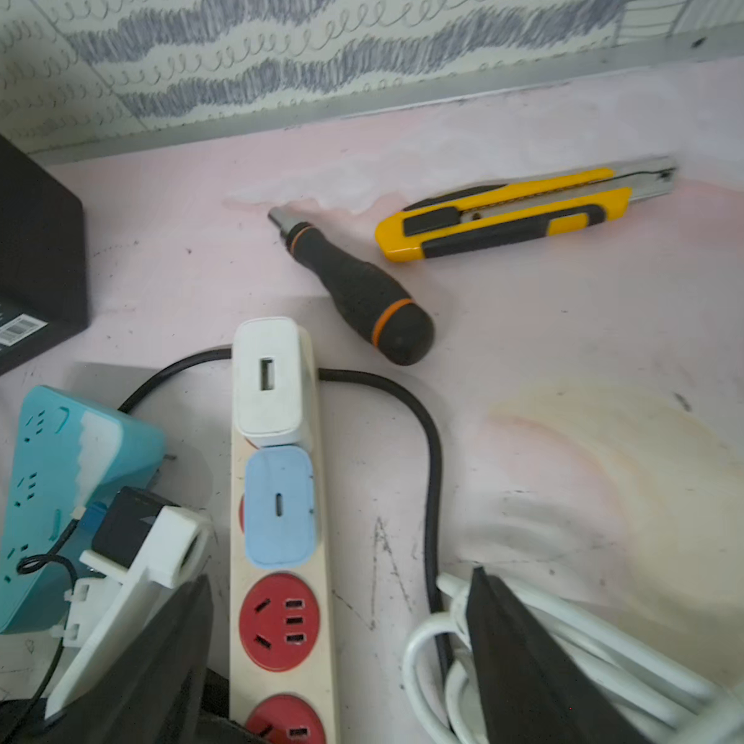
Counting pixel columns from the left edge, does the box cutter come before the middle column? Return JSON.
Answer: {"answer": "no"}
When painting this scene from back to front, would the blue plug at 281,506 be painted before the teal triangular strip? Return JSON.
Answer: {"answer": "no"}
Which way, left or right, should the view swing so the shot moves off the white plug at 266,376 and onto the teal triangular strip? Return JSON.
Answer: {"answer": "left"}
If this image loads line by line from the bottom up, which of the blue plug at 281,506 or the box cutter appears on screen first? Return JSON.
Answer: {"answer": "the blue plug"}
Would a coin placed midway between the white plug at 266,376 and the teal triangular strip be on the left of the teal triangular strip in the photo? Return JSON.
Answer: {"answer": "no"}
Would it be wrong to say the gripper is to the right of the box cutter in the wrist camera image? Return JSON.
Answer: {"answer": "yes"}
